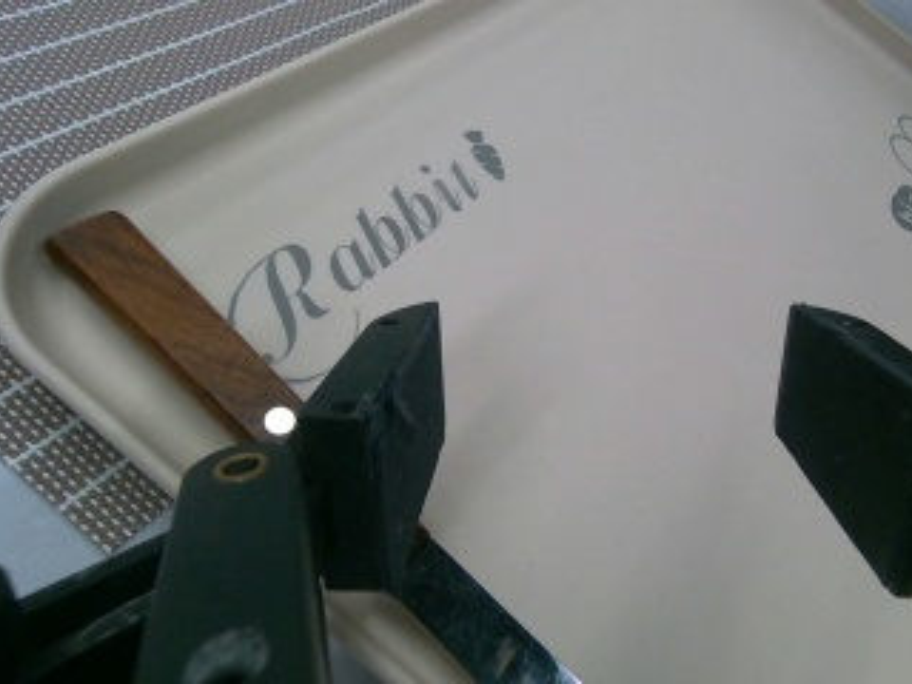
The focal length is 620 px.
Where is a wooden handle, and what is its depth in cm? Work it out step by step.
Location: (98, 249)
Edge pixels: (76, 225), (267, 409)
Size in pixels = √((267 − 76)² + (409 − 225)²) = 265 px
Actual size ≈ 5.7 cm
Distance = focal length × actual size ÷ size in pixels = 620 × 5.7 ÷ 265 = 13.3 cm
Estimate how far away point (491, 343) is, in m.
0.163
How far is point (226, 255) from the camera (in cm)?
14.8
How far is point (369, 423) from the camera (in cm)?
7.0
